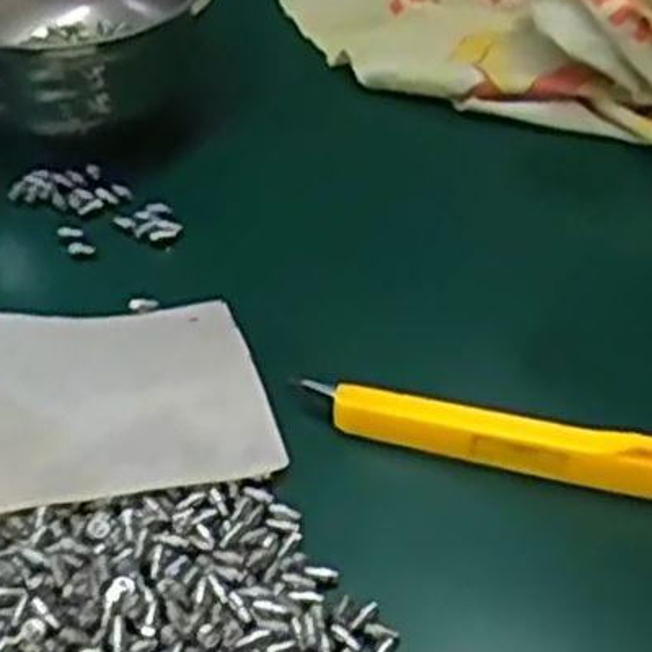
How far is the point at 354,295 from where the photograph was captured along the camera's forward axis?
23.81 inches

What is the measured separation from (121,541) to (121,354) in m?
0.084

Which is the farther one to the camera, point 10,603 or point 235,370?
point 235,370

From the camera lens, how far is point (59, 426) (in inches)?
13.52

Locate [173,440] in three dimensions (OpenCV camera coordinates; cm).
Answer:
(-4.7, 3.5, 33.4)

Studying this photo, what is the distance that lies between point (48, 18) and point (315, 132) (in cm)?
12.9

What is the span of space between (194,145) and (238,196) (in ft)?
0.113

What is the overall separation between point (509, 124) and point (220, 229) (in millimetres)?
172

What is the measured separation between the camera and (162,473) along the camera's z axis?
0.326 metres

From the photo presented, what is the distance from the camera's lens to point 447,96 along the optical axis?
487 millimetres

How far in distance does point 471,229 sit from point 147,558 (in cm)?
30.3

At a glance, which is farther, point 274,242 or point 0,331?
point 274,242

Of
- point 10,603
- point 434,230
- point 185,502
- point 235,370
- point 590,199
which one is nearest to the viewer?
point 10,603

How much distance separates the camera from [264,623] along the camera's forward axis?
28.8 cm

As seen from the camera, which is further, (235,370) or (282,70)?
(282,70)

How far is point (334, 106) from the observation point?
515mm

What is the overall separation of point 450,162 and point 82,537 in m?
0.285

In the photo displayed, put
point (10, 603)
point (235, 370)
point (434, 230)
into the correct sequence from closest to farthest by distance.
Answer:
point (10, 603) < point (235, 370) < point (434, 230)

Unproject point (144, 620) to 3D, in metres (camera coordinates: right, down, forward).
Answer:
(-0.048, 0.078, 0.286)

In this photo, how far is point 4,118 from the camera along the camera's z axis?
0.447 metres

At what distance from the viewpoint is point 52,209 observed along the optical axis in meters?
0.438

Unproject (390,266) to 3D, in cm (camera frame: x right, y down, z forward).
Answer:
(3.5, -3.2, 58.8)

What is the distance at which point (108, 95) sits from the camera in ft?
1.446
